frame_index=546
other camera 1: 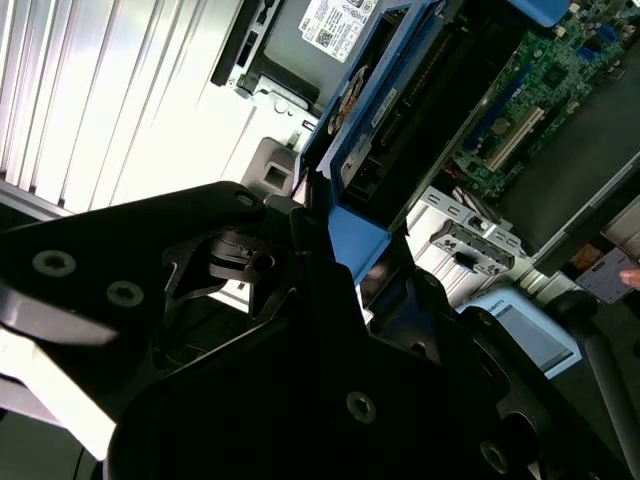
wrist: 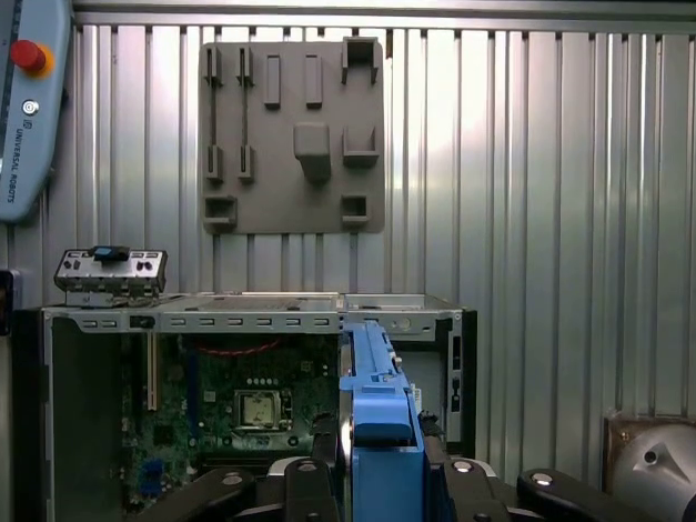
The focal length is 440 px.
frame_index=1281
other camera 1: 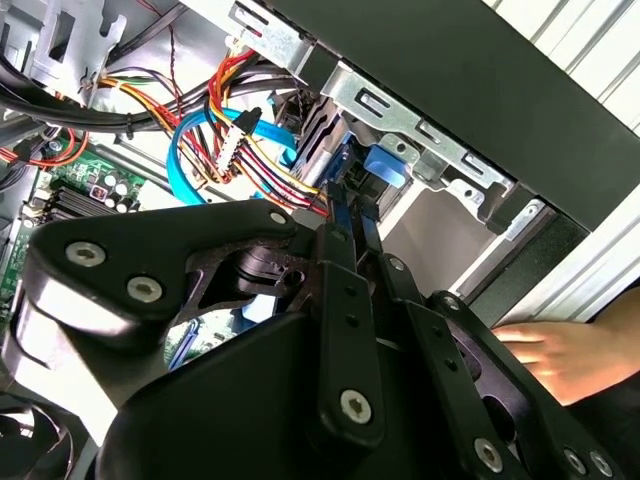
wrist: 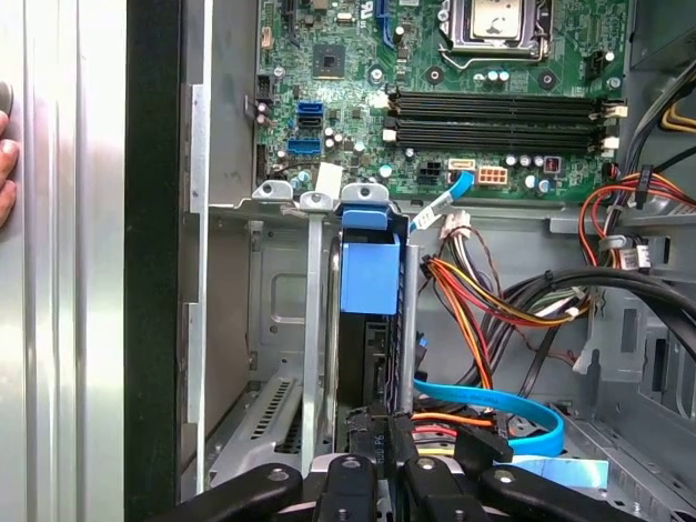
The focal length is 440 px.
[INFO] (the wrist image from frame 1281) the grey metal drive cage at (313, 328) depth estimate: 17cm
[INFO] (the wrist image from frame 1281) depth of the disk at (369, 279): 16cm
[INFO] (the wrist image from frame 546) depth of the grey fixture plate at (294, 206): 50cm
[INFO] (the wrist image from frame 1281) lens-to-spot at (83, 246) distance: 33cm
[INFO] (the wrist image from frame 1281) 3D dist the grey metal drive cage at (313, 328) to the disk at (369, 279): 3cm
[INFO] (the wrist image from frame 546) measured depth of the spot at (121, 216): 51cm
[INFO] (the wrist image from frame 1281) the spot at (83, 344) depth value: 34cm
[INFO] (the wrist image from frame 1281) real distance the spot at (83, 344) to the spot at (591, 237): 38cm
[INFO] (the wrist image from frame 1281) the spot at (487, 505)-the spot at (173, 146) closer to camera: The spot at (487, 505)
